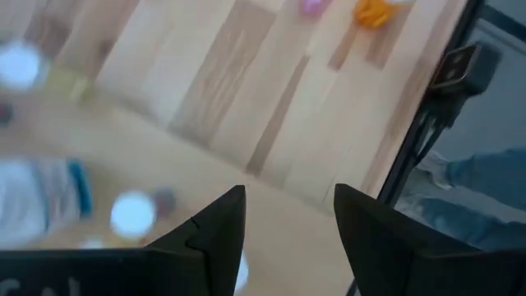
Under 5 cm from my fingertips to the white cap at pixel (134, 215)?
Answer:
No.
